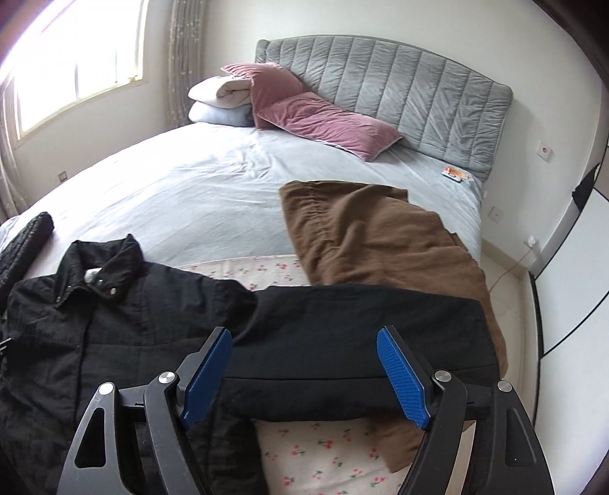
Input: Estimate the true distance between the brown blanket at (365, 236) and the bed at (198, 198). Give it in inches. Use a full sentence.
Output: The distance of the brown blanket at (365, 236) from the bed at (198, 198) is about 17.4 in.
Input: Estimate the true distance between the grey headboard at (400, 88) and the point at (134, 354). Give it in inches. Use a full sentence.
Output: The distance of the grey headboard at (400, 88) from the point at (134, 354) is about 57.3 in.
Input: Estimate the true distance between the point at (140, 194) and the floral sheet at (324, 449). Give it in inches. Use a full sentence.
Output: The distance of the point at (140, 194) from the floral sheet at (324, 449) is about 30.8 in.
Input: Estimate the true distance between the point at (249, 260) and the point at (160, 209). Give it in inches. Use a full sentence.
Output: The distance of the point at (249, 260) from the point at (160, 209) is about 13.0 in.
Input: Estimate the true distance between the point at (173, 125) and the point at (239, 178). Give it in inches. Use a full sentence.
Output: The distance of the point at (173, 125) from the point at (239, 178) is about 69.7 in.
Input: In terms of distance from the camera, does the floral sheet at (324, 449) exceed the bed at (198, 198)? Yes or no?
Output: No
